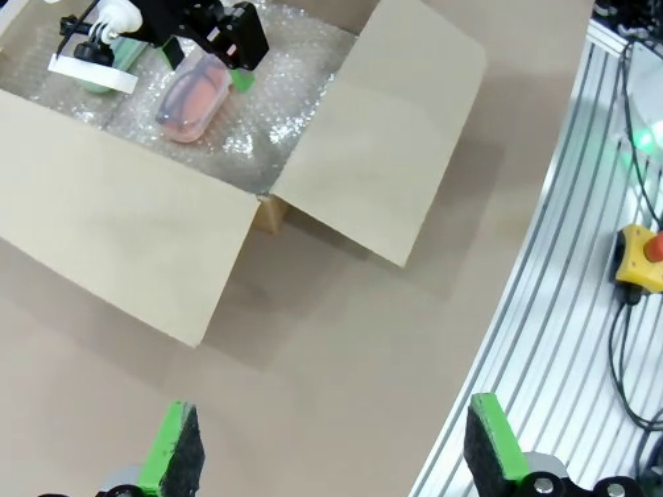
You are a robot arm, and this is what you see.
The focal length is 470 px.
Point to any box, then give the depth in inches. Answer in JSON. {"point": [104, 224], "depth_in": 14.6}
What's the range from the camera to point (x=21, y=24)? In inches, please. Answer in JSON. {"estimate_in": 15.8}
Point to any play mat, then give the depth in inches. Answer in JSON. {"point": null, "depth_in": null}
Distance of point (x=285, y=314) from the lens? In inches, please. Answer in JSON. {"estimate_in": 17.4}
